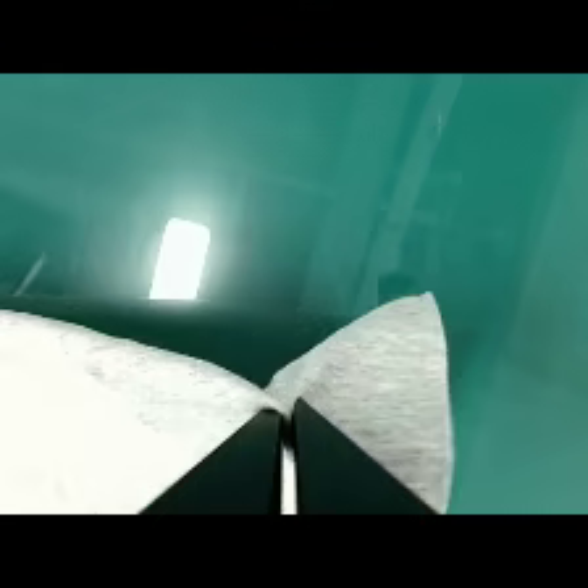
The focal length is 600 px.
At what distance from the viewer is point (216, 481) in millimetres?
116

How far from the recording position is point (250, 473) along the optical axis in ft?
0.392

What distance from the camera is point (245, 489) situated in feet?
0.369

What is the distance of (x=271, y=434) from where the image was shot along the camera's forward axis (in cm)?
14.2

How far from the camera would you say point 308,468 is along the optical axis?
128 mm

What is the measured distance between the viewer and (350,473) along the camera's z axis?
0.121 metres

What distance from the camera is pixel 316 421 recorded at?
153mm

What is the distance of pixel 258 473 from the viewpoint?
120 mm

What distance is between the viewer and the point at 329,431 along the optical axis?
5.72 inches
